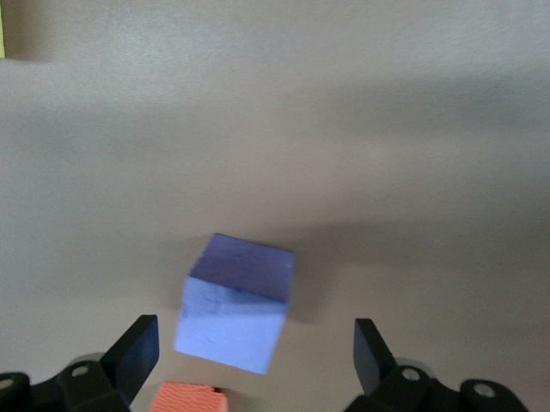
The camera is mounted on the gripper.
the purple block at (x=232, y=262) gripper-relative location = Left by 2 cm, up by 2 cm, forward by 5 cm.
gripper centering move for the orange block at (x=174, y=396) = Left by 8 cm, down by 11 cm.
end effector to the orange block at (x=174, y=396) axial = 12 cm.
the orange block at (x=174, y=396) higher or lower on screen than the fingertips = Lower.
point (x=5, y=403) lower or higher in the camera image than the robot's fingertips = Lower.
